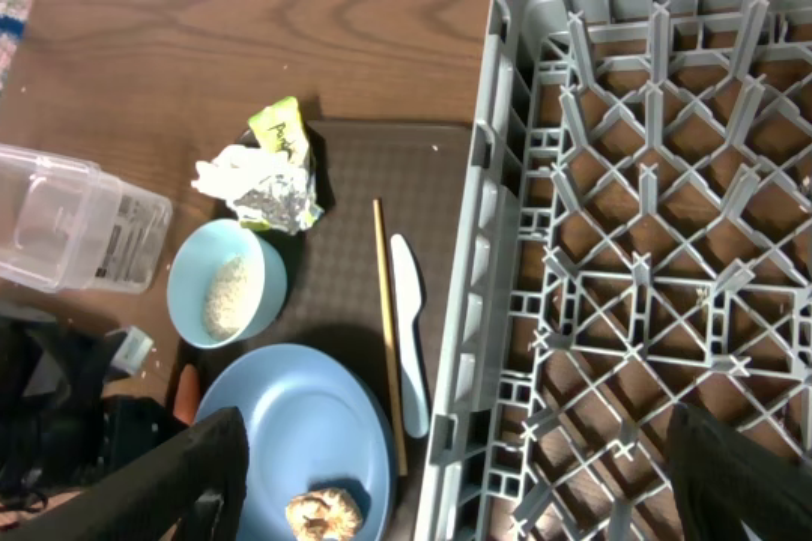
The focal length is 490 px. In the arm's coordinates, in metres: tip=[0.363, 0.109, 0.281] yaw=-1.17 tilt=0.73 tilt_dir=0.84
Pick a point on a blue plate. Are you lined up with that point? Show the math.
Blue plate: pixel (319, 435)
Spot straight below the gripper: (600, 396)
Error right in the picture ≈ -0.243 m
Error up in the picture ≈ -0.037 m
Picture right, in the arm's axes = (cos(yaw), sin(yaw)) = (cos(-1.17), sin(-1.17)) = (0.390, -0.921)
Picture up, in the arm's axes = (-sin(yaw), cos(yaw)) = (0.921, 0.390)
Move = error right × picture right + error up × picture up = -0.243 × (0.390, -0.921) + (-0.037) × (0.921, 0.390) = (-0.129, 0.209) m
Goal = tip + move = (0.363, 0.109) + (-0.129, 0.209) = (0.234, 0.318) m
Length of the move = √((-0.129)² + 0.209²) = 0.246 m
Lined up (within 0.02 m)? 0.246 ≥ 0.02, so no
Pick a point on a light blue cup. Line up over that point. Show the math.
Light blue cup: pixel (221, 241)
Spot straight below the gripper: (600, 396)
Error right in the picture ≈ -0.346 m
Error up in the picture ≈ 0.141 m
Picture right, in the arm's axes = (cos(yaw), sin(yaw)) = (cos(-1.17), sin(-1.17)) = (0.390, -0.921)
Picture up, in the arm's axes = (-sin(yaw), cos(yaw)) = (0.921, 0.390)
Move = error right × picture right + error up × picture up = -0.346 × (0.390, -0.921) + 0.141 × (0.921, 0.390) = (-0.005, 0.374) m
Goal = tip + move = (0.363, 0.109) + (-0.005, 0.374) = (0.358, 0.483) m
Length of the move = √((-0.005)² + 0.374²) = 0.374 m
Lined up to begin with (within 0.02 m)? 0.374 ≥ 0.02, so no
